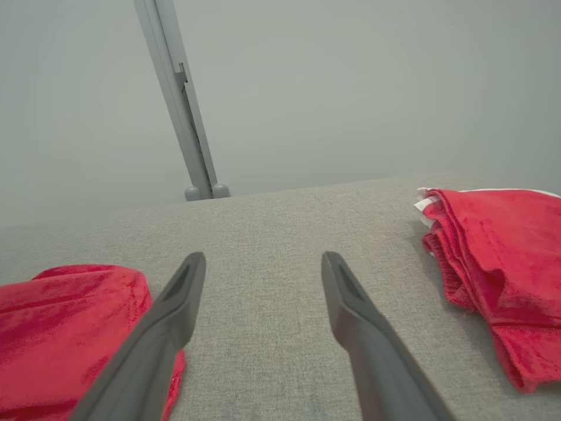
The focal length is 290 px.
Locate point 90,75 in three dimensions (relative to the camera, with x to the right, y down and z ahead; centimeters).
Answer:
(-38.7, -27.5, 57.4)

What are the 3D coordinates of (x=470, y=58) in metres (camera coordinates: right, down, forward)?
(0.359, -0.289, 0.591)

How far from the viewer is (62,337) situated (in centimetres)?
15.8

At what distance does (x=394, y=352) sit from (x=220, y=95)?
62.4 cm

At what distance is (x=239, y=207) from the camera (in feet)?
1.181

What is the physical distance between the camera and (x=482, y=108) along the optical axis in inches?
25.29

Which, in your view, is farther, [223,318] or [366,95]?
[366,95]

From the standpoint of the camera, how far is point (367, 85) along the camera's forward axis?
611mm

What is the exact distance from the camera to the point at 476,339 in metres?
0.179

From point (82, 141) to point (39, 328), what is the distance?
2.038 ft

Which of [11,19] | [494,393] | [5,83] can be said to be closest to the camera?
[494,393]

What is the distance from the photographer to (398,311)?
0.200 metres

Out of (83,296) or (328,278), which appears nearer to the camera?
(328,278)

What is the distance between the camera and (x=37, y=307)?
162 millimetres

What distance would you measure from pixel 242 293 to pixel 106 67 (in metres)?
0.588

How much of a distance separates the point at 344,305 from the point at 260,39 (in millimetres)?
591

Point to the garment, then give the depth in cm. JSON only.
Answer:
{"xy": [13, 327], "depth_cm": 15.1}

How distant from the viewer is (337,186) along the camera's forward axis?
39.2cm
